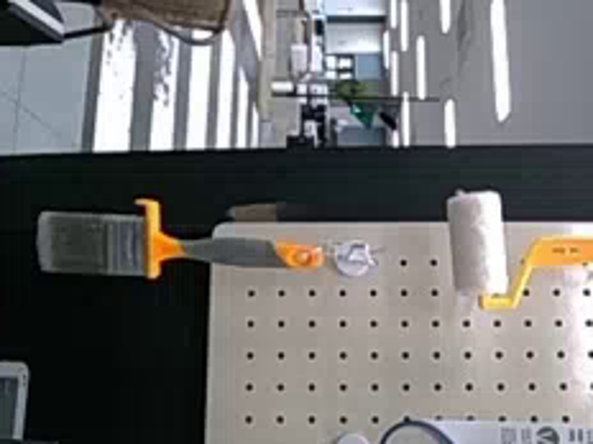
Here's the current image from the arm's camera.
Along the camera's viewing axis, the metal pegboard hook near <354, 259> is 529mm out.
